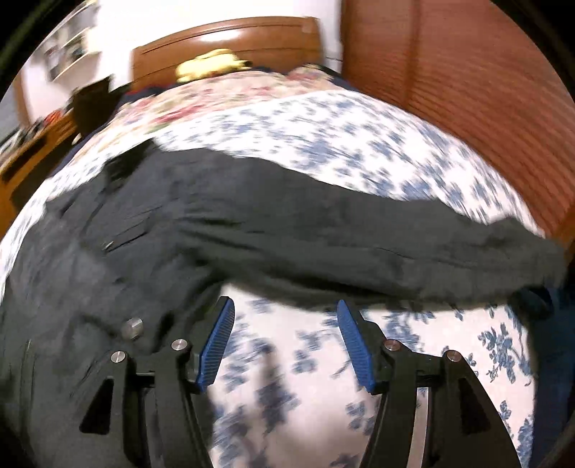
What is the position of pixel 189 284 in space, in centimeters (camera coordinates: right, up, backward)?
(-8.2, -3.1, -17.1)

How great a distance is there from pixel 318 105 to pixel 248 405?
0.502 metres

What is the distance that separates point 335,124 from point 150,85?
146.0cm

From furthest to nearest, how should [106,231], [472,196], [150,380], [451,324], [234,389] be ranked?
[472,196] > [106,231] > [451,324] > [234,389] > [150,380]

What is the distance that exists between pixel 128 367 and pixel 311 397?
0.367ft

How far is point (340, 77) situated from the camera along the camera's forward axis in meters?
0.876

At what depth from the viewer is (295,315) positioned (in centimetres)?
16.2

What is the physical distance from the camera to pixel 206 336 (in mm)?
76

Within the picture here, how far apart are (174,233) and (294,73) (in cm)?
119.6

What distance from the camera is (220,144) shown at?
1.065 ft

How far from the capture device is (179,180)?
25.8 centimetres

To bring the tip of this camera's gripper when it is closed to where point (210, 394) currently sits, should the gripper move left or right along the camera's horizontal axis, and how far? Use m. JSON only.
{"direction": "left", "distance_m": 0.052}

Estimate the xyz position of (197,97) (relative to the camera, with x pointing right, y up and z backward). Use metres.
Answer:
(-0.390, 0.638, -0.749)

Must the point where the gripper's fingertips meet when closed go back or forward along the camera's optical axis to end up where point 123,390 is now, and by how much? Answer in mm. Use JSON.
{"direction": "back", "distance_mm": 84}

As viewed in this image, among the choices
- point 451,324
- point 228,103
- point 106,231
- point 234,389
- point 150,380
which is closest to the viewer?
point 150,380

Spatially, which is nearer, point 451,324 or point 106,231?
point 451,324

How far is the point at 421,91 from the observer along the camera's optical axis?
1.428ft

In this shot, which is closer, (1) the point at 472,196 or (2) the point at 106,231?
(2) the point at 106,231

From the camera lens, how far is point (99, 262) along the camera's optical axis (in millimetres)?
173

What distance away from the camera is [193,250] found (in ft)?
0.598

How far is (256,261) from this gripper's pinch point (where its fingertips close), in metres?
0.052

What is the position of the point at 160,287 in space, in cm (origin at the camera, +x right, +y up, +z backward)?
(-10.8, -3.5, -16.5)

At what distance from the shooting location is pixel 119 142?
0.467 m

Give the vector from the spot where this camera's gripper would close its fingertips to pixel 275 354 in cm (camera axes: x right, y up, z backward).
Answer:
(-1.0, -3.7, -1.1)

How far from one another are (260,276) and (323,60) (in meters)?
1.611

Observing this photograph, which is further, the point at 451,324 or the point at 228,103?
the point at 228,103

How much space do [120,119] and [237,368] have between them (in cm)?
122.9
